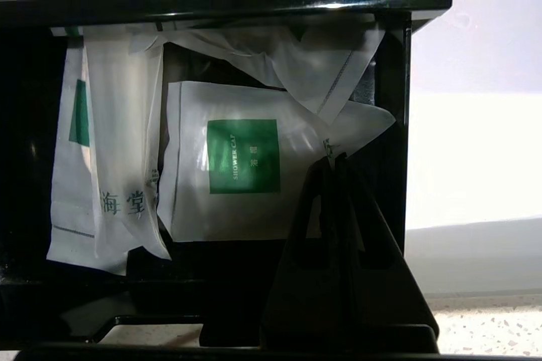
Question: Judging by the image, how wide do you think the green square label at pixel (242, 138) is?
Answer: 3.2 cm.

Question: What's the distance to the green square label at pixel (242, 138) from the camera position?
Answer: 14.4 cm.

